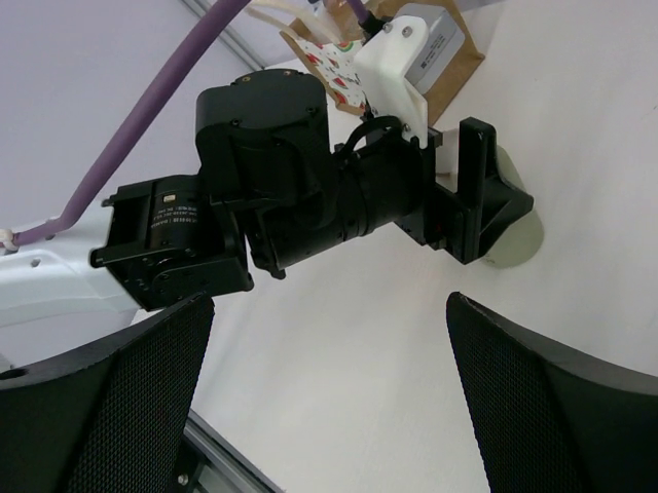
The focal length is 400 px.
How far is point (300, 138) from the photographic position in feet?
0.63

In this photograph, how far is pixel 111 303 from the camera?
25.1 centimetres

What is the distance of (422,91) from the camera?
241 millimetres

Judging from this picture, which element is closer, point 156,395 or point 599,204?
point 156,395

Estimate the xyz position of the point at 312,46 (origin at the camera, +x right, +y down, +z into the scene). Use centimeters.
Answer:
(-3.0, -27.3, 53.9)

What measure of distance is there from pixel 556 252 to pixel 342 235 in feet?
0.76

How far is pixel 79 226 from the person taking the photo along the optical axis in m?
0.24

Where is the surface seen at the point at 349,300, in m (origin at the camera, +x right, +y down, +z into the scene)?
(0.019, 0.064, 0.500)

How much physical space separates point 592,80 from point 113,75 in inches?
30.81

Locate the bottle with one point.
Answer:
(511, 239)

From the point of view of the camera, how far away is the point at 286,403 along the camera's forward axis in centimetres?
49.1

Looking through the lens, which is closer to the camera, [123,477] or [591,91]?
[123,477]

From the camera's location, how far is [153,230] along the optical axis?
0.23 m

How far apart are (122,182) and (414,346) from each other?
67.2 centimetres

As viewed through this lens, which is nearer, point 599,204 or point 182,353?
point 182,353

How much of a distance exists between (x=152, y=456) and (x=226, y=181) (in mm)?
142

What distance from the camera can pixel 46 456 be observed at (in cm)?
6.6

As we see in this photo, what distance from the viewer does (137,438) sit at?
3.68 inches
